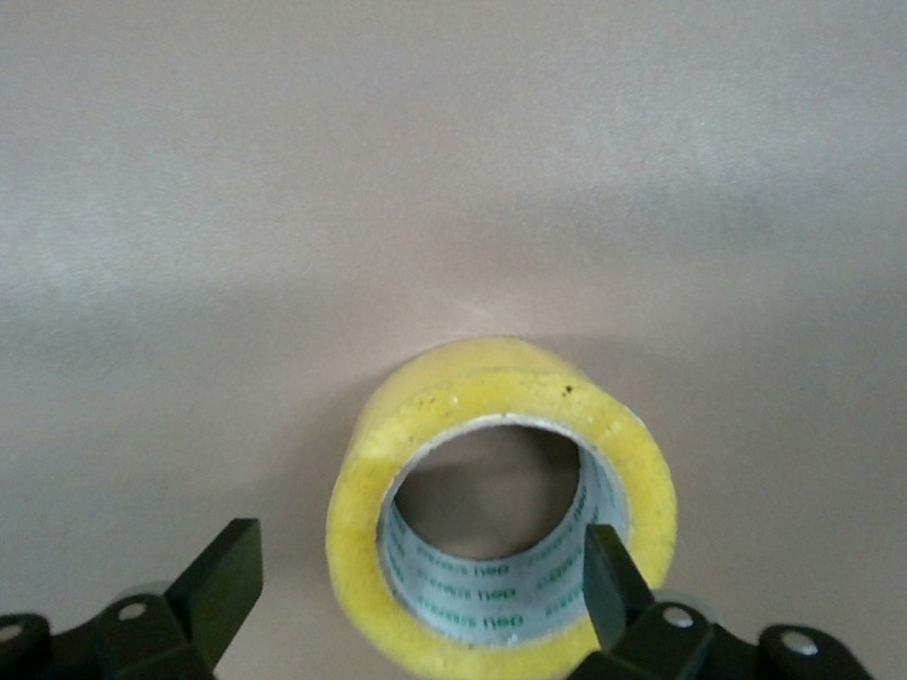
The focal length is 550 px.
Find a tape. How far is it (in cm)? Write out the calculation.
Position in the image: (451, 616)
Edge pixels: (368, 637), (609, 396)
Size in pixels = sqrt((609 - 368)**2 + (637 - 396)**2) = 341 px
Real size ~ 10.0 cm
Depth = focal length * real size / size in pixels = 550 * 10.0 / 341 = 16.1 cm
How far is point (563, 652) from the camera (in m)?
0.165
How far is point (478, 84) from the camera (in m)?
0.185
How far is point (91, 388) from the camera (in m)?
0.197
